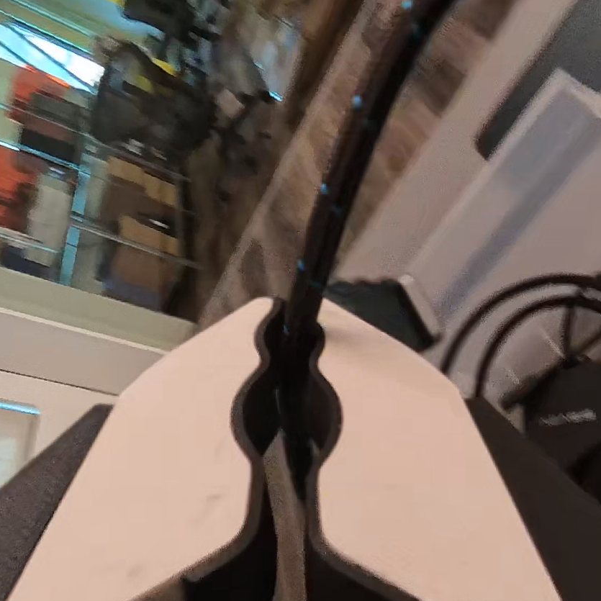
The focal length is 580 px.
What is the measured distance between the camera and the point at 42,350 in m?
3.131

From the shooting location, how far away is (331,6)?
8.767 ft

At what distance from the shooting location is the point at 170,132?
3370 mm

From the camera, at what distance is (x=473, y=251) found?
13.63 inches

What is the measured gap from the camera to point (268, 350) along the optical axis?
11.0 centimetres

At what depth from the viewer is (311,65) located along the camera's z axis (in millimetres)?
2829

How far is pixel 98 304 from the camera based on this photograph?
11.270ft

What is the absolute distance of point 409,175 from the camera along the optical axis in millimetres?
577

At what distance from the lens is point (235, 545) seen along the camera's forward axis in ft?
0.226

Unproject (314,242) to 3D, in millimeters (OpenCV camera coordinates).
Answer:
(2, -10, 104)
